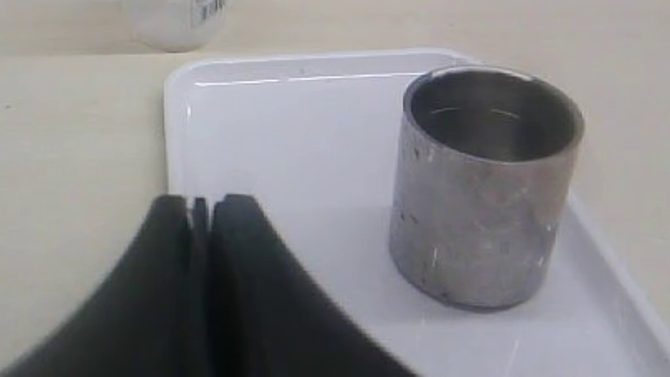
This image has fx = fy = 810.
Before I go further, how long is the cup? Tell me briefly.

Looks like 10.3 centimetres.

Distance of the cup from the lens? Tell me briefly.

Somewhere near 32.0 centimetres.

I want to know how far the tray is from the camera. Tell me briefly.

45.7 centimetres from the camera.

